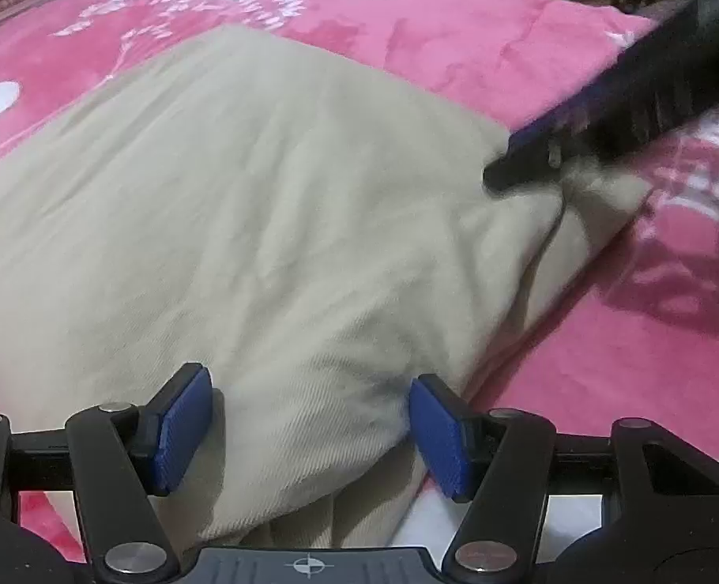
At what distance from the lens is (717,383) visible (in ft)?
0.556

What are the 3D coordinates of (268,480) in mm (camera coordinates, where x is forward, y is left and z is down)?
(135, 21, 45)

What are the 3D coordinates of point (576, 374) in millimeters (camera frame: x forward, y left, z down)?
(182, -70, 27)

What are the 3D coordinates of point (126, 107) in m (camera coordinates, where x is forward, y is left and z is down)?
(0.258, 0.111, -0.088)

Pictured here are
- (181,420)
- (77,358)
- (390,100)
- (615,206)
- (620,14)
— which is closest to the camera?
(181,420)

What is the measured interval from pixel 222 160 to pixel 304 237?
0.058 metres

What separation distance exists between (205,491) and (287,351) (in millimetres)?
45

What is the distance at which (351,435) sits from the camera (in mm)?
146

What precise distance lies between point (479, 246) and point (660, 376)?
7.5 cm

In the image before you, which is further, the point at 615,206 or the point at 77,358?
the point at 615,206

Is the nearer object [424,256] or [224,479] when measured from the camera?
[224,479]

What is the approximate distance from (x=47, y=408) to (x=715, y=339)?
215 mm

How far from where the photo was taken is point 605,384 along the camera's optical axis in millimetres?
178

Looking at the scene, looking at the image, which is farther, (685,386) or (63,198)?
(63,198)

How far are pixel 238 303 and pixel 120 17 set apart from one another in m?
0.495

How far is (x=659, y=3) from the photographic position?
1.376 metres

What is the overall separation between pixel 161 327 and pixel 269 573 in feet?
0.408

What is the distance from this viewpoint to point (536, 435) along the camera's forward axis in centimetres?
9.8

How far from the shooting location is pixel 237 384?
0.156 m

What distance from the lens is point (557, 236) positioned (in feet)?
0.667

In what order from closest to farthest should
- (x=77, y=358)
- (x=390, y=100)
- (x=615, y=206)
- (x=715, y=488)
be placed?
1. (x=715, y=488)
2. (x=77, y=358)
3. (x=615, y=206)
4. (x=390, y=100)

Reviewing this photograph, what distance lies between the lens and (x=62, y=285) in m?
0.181

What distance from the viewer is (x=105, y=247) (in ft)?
0.633
